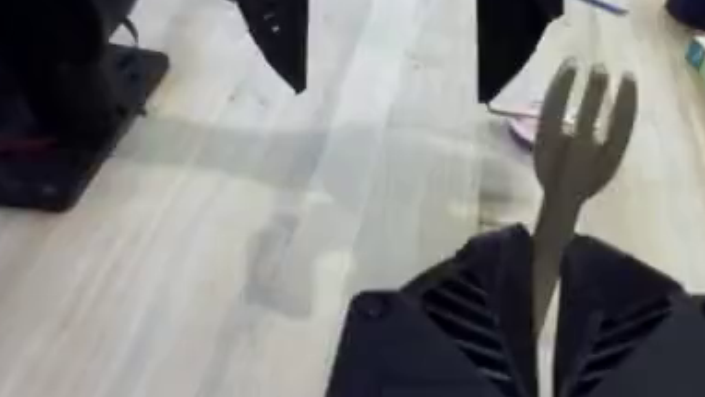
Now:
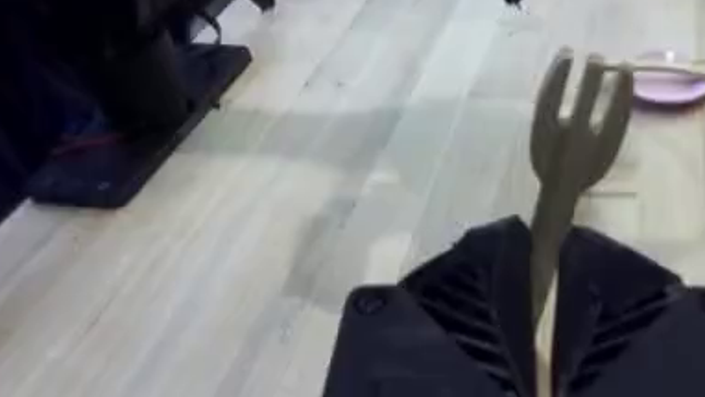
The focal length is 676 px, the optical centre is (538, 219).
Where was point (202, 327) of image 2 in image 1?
[175, 328]
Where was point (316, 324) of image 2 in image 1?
[280, 329]
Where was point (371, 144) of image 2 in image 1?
[303, 165]
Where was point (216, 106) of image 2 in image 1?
[143, 112]
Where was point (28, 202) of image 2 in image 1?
out of view
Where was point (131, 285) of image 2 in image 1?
[96, 287]
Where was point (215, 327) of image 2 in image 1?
[187, 328]
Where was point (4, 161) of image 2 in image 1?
out of view
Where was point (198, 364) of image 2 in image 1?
[179, 360]
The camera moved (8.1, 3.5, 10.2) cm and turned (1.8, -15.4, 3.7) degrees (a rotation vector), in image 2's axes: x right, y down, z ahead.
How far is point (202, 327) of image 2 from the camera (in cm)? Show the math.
Match in image 1: (175, 328)
Lens distortion: small
Corrected for the turn = (175, 328) rotated by (-1.8, 15.4, -3.7) degrees = (390, 354)
Parallax in x = 390 - 202 = 188 px
Pixels from centre = 390 - 538 = -148 px
Depth = (focal length × move right - pixels from centre × move ahead) / parallax = (676 × 8.1 - (-148) × 10.2) / 188 = (5475.6 - (-1509.6)) / 188 = 6985.2 / 188 = 37.2 cm
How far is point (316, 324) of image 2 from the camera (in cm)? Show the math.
Match in image 1: (280, 329)
Lens distortion: small
Corrected for the turn = (280, 329) rotated by (-1.8, 15.4, -3.7) degrees = (480, 354)
Parallax in x = 480 - 316 = 164 px
Pixels from centre = 480 - 538 = -58 px
Depth = (focal length × move right - pixels from centre × move ahead) / parallax = (676 × 8.1 - (-58) × 10.2) / 164 = (5475.6 - (-591.6)) / 164 = 6067.2 / 164 = 37.0 cm
